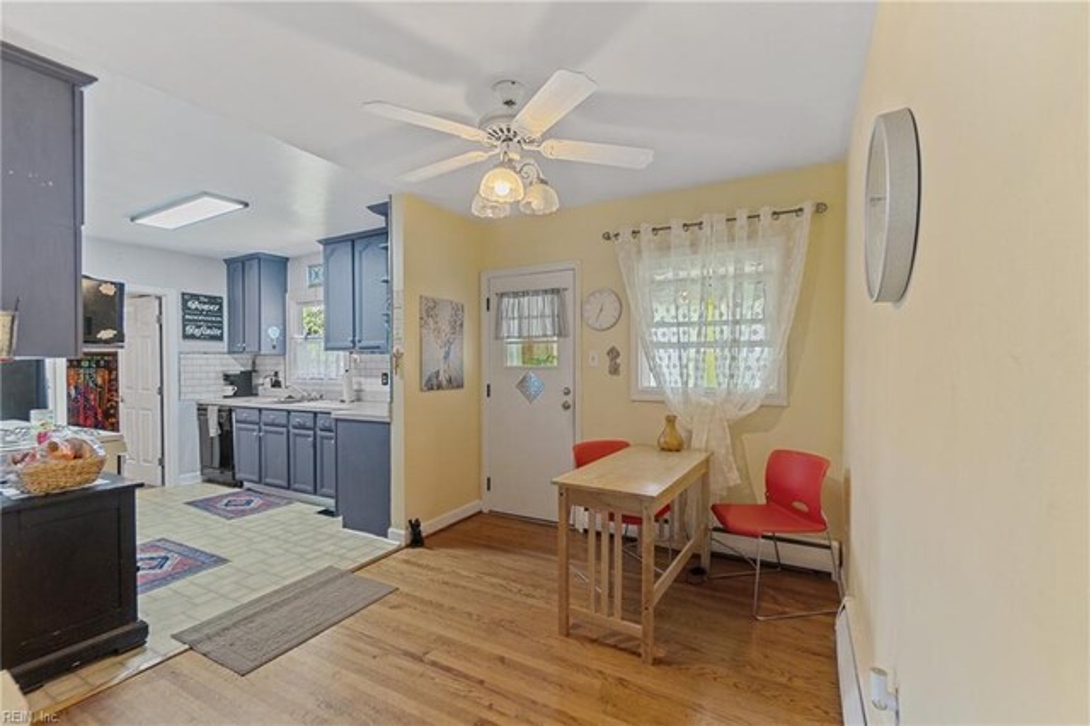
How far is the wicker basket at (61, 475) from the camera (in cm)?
201.2
